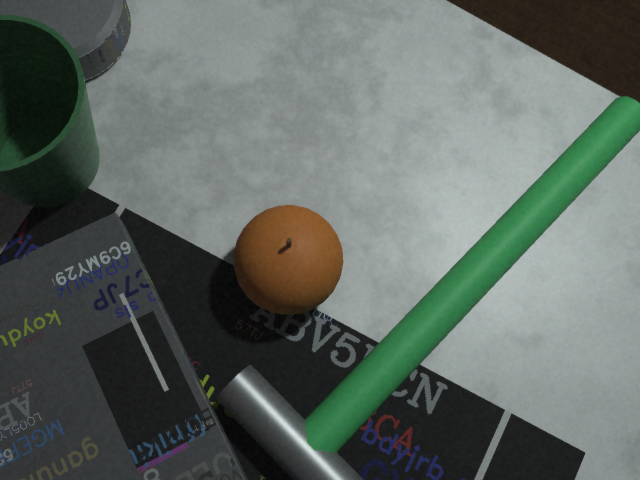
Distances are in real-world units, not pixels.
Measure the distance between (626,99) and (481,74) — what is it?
92 mm

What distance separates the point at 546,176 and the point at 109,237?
26.2 cm

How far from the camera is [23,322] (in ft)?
1.34

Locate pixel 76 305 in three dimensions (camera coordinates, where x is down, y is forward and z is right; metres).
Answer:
(0.036, 0.413, -0.135)

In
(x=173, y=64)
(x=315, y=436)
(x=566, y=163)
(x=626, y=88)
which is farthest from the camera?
(x=626, y=88)

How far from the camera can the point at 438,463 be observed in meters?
0.42

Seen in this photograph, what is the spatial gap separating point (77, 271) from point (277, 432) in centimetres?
14.3

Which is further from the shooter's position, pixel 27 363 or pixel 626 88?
pixel 626 88

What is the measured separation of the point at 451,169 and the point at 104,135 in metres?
0.22

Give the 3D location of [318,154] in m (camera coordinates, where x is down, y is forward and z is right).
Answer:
(-0.054, 0.474, -0.001)

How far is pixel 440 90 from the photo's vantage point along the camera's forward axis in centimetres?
49.1

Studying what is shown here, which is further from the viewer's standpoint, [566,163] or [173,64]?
[173,64]

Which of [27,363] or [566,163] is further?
[566,163]

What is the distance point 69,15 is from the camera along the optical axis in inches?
17.90

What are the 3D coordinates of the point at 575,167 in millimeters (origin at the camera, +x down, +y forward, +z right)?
(-44, 452, 155)

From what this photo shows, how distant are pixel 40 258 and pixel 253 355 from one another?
132 millimetres

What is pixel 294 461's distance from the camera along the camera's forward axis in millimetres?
396

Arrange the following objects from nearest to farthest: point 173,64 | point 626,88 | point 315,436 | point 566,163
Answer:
point 315,436, point 566,163, point 173,64, point 626,88

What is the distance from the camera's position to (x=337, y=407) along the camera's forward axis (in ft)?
1.33

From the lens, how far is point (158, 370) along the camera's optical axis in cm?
40.5

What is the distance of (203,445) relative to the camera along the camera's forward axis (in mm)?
395

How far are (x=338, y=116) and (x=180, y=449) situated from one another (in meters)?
0.23

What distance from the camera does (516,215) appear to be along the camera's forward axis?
44.3 centimetres
